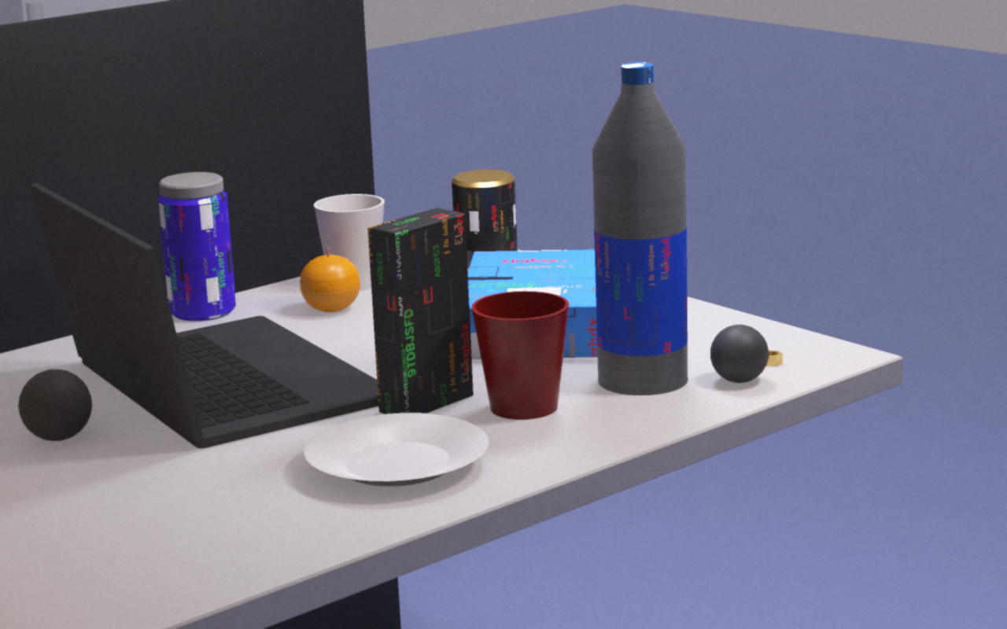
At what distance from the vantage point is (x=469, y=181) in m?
2.265

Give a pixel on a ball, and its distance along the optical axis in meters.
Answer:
(739, 353), 1.869 meters

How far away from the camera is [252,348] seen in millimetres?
2022

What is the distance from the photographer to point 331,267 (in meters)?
2.142

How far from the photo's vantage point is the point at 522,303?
1869 mm

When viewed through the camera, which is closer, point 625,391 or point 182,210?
point 625,391

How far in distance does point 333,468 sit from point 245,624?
0.236m

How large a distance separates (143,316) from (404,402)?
253 millimetres

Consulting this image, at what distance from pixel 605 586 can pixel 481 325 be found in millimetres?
1212

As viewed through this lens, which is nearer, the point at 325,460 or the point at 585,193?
the point at 325,460

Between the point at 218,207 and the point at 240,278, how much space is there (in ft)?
1.239

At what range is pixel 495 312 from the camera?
6.112 ft

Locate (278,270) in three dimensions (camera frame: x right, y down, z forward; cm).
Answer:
(-29.1, -5.7, 253.6)

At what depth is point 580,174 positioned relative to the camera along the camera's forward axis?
5.433m

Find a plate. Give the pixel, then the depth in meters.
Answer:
[396,448], 1.760 meters

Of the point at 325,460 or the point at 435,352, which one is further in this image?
the point at 435,352

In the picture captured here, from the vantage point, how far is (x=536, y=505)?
166.6cm

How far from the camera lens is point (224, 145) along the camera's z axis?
244.4cm

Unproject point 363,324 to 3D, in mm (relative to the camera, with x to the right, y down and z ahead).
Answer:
(-151, 11, 2125)
